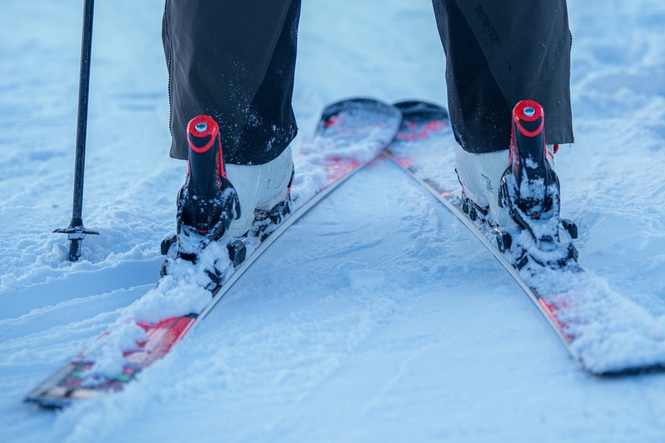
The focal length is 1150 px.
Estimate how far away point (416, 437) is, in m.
1.326
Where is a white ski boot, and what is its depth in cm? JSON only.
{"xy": [261, 192], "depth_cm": 174.5}
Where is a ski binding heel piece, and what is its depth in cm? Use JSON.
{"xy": [204, 204], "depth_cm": 159.5}
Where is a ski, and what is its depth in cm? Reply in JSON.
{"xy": [204, 290], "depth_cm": 160.2}
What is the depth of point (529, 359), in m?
1.463
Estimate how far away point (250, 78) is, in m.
1.611
